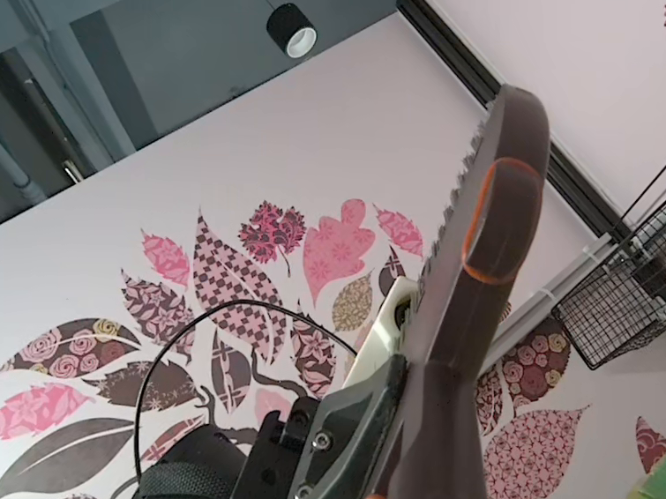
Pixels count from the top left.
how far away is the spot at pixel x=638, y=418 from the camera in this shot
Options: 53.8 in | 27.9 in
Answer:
27.9 in
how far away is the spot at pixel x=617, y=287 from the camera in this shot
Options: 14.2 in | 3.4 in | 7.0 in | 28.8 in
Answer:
28.8 in
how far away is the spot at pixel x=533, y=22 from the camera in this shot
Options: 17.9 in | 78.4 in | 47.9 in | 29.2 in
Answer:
29.2 in
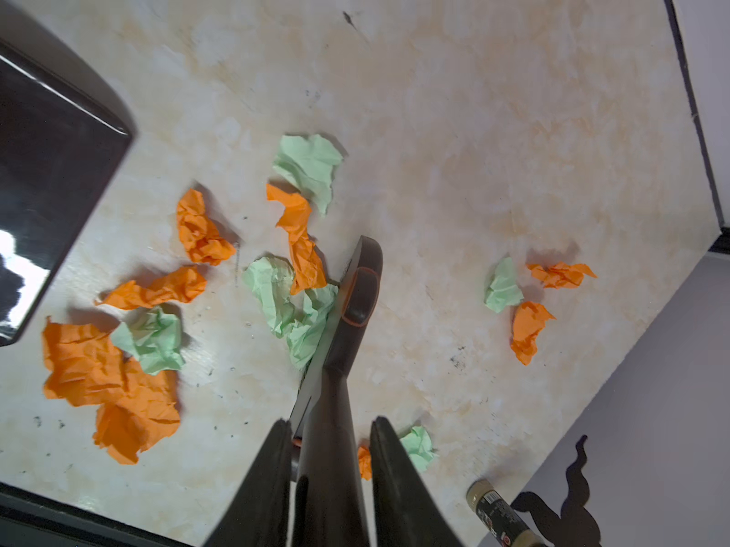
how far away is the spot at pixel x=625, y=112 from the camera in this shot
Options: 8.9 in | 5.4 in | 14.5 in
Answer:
14.5 in
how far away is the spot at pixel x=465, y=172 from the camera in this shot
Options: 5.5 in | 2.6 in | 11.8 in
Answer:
11.8 in
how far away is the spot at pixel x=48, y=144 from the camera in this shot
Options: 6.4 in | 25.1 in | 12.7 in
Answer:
6.4 in
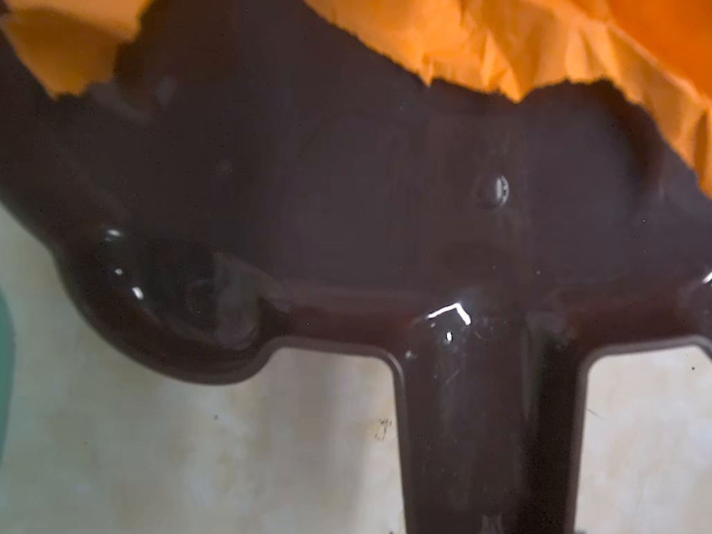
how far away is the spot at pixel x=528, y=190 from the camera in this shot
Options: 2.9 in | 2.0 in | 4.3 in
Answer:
2.9 in
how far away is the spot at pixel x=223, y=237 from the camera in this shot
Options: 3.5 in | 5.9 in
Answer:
3.5 in
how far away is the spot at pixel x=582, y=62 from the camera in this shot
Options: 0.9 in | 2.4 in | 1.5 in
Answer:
2.4 in
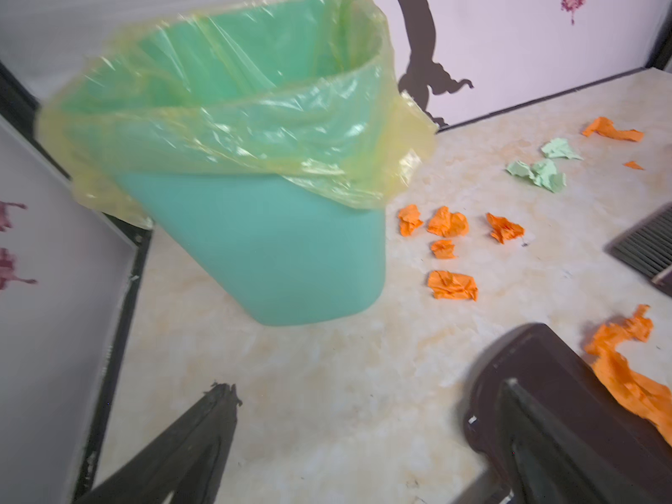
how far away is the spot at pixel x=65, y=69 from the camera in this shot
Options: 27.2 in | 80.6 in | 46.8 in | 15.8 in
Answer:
15.8 in
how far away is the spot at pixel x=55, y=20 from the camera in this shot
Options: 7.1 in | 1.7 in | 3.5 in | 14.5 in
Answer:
14.5 in
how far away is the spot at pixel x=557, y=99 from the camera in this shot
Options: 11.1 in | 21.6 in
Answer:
21.6 in
